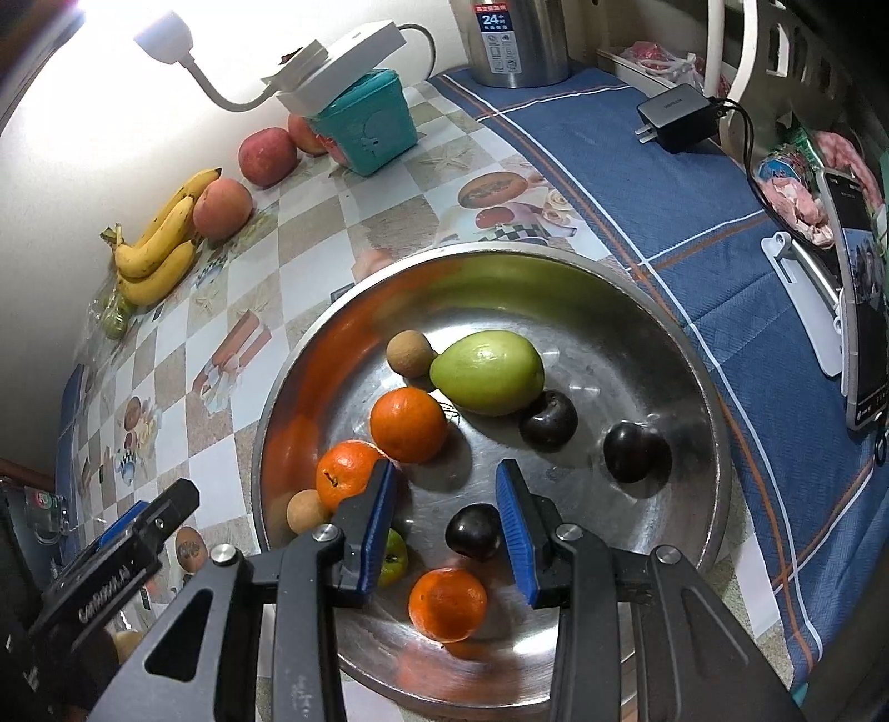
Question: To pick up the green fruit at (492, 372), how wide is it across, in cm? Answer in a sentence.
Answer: The green fruit at (492, 372) is approximately 4.4 cm in width.

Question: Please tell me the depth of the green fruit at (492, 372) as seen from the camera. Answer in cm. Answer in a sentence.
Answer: The range from the camera to the green fruit at (492, 372) is 14.3 cm.

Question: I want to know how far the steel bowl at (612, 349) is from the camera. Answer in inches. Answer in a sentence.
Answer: From the lens, the steel bowl at (612, 349) is about 6.3 in away.

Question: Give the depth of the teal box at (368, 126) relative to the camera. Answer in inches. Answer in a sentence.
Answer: The teal box at (368, 126) lies at roughly 8.9 in from the camera.

